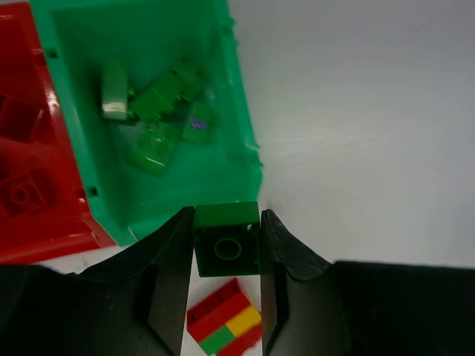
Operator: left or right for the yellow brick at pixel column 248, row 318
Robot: Right
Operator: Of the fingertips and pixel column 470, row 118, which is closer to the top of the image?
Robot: Pixel column 470, row 118
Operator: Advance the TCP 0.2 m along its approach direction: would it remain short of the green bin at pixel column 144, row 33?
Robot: Nope
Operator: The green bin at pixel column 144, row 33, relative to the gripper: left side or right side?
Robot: Left
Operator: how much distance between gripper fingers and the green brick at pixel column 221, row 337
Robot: 7.3 in
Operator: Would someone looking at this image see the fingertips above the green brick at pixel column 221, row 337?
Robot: Yep
